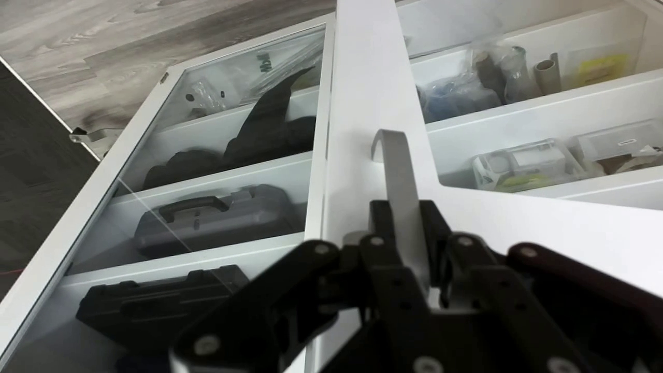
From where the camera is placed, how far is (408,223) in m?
0.15

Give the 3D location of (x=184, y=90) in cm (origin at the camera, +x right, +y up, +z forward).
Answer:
(-46.7, 30.0, 118.3)

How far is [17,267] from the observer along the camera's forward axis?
245.1 cm

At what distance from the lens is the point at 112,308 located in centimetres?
63.5

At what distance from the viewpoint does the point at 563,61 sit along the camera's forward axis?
0.87 m

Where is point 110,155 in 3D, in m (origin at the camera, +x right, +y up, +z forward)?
(-0.537, 0.076, 0.912)

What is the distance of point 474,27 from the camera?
117.4 centimetres

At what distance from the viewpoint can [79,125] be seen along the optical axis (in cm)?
160.9

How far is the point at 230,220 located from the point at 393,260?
2.167ft

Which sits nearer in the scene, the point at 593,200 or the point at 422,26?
the point at 593,200

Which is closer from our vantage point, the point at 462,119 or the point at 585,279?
the point at 585,279

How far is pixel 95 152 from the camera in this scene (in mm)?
1681

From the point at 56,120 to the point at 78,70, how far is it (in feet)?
1.06

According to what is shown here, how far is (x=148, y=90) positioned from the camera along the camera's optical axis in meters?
1.48

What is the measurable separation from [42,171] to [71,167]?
168 mm

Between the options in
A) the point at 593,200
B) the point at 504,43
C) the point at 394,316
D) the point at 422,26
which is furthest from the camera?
the point at 422,26

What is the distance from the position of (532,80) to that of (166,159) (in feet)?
3.06

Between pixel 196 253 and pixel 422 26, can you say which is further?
pixel 422 26

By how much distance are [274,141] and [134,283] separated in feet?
1.43

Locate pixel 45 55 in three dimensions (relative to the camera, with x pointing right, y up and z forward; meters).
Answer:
(-1.064, 0.484, 1.399)

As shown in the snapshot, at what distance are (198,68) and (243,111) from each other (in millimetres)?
362

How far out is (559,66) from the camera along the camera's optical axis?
0.87 m

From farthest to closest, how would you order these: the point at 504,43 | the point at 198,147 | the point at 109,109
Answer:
the point at 109,109
the point at 198,147
the point at 504,43
